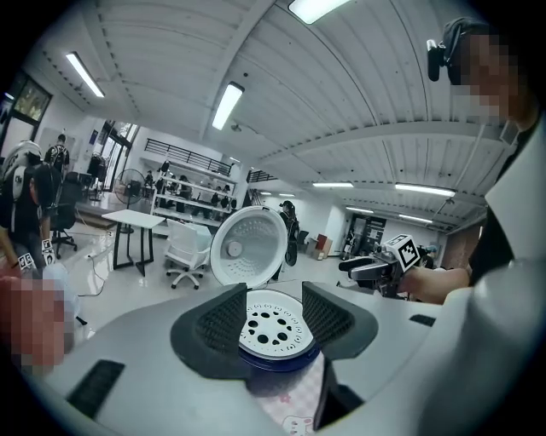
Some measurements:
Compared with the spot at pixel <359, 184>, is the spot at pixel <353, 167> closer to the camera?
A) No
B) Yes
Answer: B) Yes
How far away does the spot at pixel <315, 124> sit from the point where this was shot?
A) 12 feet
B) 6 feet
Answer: B) 6 feet
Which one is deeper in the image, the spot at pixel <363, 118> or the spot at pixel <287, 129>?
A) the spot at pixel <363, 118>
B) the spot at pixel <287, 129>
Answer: B) the spot at pixel <287, 129>
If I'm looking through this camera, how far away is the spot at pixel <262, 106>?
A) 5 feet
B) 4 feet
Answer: A) 5 feet
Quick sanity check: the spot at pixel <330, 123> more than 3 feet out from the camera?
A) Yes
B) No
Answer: A) Yes
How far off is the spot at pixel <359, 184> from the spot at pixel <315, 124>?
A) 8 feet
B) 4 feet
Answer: A) 8 feet
